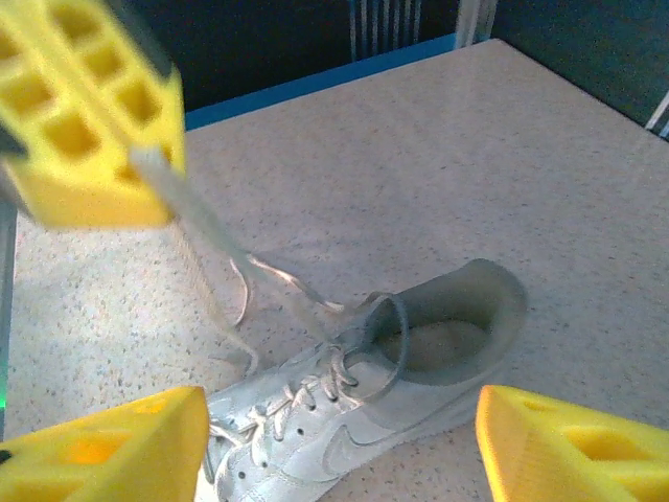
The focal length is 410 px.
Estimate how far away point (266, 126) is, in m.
0.530
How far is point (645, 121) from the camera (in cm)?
48.6
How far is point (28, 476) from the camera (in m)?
0.059
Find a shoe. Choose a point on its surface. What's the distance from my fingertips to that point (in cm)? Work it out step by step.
Where the fingertips would meet: pixel (342, 407), depth: about 9.3 cm
Shoe: pixel (400, 379), depth: about 21.0 cm
Forward = object depth - fingertip depth = 21.0 - 9.3 = 11.7 cm
Right of the fingertips: about 3.2 cm
Down from the fingertips: about 2.9 cm
Total distance = sqrt(forward^2 + right^2 + down^2) = sqrt(11.7^2 + 3.2^2 + 2.9^2) = 12.5 cm
